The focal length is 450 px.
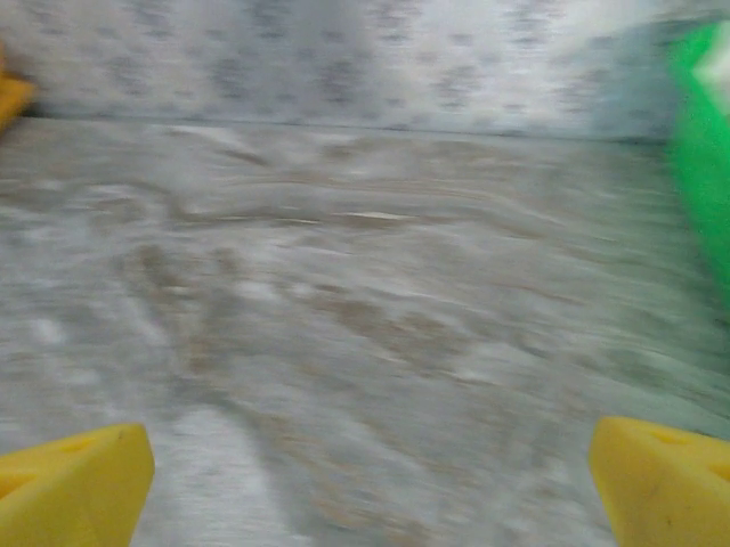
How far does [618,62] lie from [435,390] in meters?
0.327

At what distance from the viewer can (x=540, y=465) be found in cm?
24.8

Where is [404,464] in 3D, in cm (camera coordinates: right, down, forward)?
(2.1, 10.8, 25.2)

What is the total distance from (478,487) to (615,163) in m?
0.312

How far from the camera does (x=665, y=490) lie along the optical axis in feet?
0.240

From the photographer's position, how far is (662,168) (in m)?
0.391

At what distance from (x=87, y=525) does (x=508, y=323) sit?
27.2 centimetres

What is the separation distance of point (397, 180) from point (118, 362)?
263mm

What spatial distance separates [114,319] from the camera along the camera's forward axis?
1.061 ft

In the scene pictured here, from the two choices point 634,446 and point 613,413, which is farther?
point 613,413

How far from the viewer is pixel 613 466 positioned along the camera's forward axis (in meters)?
0.089

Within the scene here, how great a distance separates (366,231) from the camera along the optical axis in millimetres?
362

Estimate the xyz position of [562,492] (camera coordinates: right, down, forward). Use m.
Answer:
(0.106, 0.119, 0.239)

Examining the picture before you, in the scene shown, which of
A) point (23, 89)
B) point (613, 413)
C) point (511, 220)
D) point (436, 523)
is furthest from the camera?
point (23, 89)

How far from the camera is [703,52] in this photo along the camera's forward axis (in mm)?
327

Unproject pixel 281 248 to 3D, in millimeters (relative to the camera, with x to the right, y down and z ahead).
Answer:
(-68, -20, 356)

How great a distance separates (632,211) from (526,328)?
152 mm

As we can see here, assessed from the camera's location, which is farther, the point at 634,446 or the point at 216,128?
the point at 216,128

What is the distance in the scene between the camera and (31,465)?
70mm

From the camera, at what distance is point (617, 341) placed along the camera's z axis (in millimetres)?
292

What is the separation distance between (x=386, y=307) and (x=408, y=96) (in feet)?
0.766

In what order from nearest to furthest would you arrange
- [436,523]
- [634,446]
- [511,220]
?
[634,446]
[436,523]
[511,220]

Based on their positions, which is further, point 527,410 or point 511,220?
point 511,220
